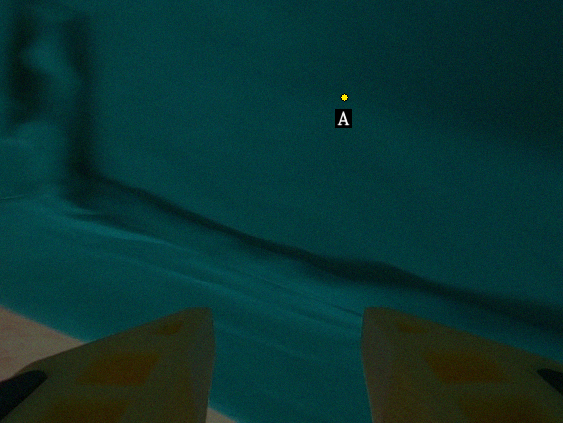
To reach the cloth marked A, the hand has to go right.
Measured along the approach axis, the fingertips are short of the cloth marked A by 0.103 m.
